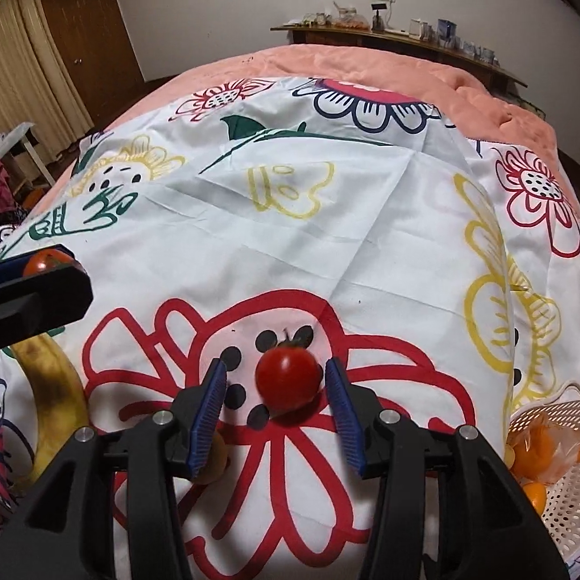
Input: Which direction, right or left, gets the smaller red tomato located at x=288, y=375 over to the banana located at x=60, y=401?
Output: left
Input: Is the smaller red tomato located at x=288, y=375 too wide for a parallel gripper with a 10 millimeters stroke? True or false?
Output: true
